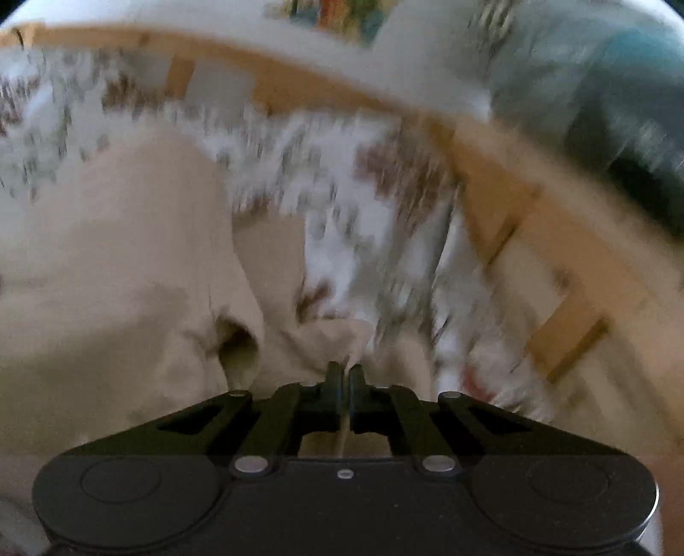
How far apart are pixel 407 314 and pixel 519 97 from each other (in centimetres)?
33.0

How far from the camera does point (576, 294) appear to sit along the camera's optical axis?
0.258 m

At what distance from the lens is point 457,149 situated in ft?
1.711

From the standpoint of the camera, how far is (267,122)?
48.2 centimetres

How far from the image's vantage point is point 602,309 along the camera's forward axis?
0.741 feet

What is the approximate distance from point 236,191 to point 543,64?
0.420m

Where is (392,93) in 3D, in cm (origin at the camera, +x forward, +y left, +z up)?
(59.5, -10.1, 44.2)

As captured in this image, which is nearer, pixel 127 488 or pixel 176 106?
pixel 127 488

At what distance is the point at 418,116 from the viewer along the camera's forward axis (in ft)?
1.924

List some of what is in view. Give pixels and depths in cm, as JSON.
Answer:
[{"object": "rail", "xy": [512, 214], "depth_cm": 36.4}]

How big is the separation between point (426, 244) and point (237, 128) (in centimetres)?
35.1

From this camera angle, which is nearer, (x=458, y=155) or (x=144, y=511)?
(x=144, y=511)

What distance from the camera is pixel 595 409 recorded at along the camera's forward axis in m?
0.226

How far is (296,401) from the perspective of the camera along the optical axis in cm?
8.5

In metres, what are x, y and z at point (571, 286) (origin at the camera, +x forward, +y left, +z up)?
(0.271, -0.233, 0.009)

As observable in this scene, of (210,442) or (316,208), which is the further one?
(316,208)

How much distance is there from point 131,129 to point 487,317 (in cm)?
55.2

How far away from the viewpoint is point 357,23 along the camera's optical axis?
492mm
